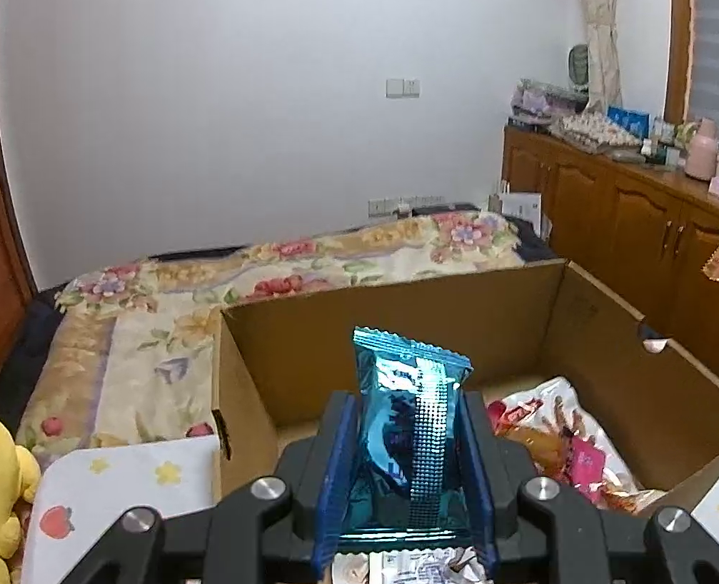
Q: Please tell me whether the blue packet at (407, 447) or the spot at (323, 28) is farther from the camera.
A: I think the spot at (323, 28).
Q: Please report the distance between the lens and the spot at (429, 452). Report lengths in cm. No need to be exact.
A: 11cm, roughly.
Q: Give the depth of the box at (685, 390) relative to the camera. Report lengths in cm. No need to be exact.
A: Close to 24cm.
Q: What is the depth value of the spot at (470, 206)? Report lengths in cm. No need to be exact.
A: That's 231cm.
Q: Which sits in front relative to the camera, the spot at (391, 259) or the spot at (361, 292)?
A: That's the spot at (361, 292).
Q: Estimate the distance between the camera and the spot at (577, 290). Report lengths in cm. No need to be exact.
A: 35cm, roughly.
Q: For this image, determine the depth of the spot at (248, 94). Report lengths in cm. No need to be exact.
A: 174cm.
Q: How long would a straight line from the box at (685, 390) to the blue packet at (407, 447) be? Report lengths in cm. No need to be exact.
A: Best guess: 25cm.
